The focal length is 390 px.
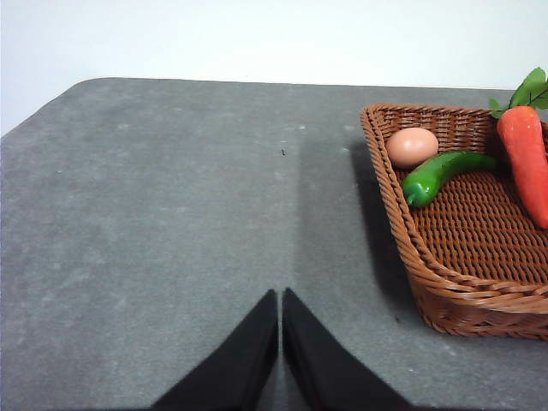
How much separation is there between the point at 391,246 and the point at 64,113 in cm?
49.1

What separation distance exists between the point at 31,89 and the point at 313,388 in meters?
0.803

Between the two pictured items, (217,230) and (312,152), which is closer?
(217,230)

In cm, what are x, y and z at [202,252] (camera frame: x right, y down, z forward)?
(-6.4, 3.8, 31.9)

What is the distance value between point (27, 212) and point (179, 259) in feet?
0.525

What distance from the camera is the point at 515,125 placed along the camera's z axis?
0.391m

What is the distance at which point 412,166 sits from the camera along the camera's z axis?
1.361 feet

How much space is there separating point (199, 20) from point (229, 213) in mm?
437

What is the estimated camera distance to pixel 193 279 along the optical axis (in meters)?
0.293

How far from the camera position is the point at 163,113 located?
22.49 inches

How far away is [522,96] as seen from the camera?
41.0cm

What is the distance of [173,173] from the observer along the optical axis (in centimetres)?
42.5

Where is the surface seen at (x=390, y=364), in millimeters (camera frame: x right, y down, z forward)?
(67, 97, 239)

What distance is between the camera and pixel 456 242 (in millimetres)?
320

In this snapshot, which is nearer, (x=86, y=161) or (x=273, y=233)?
(x=273, y=233)

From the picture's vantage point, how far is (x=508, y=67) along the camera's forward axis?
28.07 inches

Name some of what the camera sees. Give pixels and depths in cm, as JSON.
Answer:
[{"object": "green pepper", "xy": [441, 174], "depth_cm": 36.5}, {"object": "red-orange carrot", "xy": [527, 157], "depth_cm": 36.8}, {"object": "basket", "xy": [445, 283], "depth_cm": 20.8}]

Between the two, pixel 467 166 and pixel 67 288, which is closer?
pixel 67 288
